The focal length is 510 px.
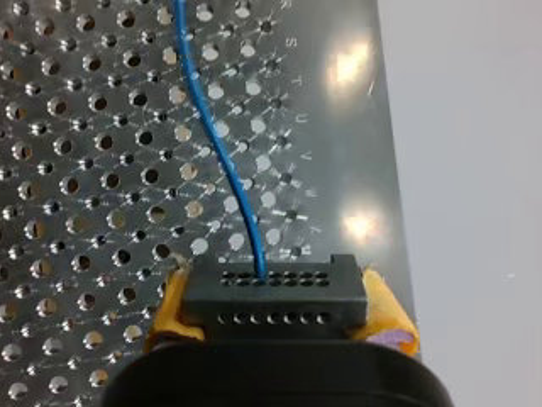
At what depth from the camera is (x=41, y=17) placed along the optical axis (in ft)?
0.84

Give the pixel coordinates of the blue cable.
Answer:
(219,144)

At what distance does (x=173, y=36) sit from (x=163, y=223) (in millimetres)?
96

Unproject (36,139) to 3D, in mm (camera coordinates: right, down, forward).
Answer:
(-118, -32, 256)

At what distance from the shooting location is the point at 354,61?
27.6cm

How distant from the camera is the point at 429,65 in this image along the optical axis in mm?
283

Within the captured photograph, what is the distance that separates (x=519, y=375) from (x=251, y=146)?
19.8cm

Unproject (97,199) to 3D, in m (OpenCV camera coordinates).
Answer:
(-0.088, -0.002, 0.260)

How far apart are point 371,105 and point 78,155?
155 millimetres

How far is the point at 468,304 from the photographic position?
0.28m

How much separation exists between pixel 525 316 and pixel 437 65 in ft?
0.49

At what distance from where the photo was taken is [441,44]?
28.4 cm

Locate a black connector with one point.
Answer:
(275,292)

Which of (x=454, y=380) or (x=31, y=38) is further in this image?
(x=454, y=380)

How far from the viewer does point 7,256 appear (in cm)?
25.4

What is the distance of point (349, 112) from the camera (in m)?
0.28

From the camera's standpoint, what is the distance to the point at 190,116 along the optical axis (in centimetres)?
26.5
